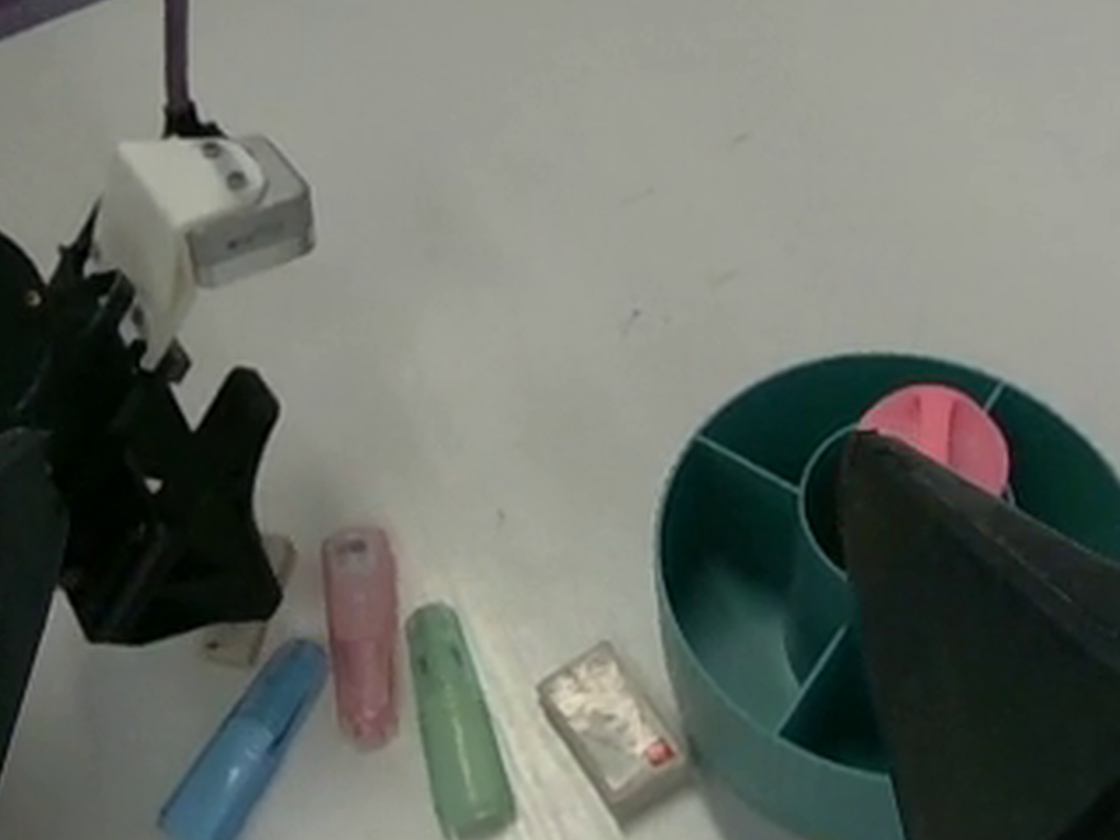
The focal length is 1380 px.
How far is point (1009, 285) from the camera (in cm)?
59.3
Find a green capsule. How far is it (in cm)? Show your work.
Position in the image: (474, 796)
Opposite edges: (419, 611), (483, 833)
Size in the image = sqrt((483 - 419)^2 + (833 - 611)^2) = 231 px
Real size ≈ 8.4 cm
Distance from the camera = focal length * real size / size in the image = 1380 * 8.4 / 231 = 50.2 cm
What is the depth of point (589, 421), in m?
0.573
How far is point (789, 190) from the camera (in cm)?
64.4
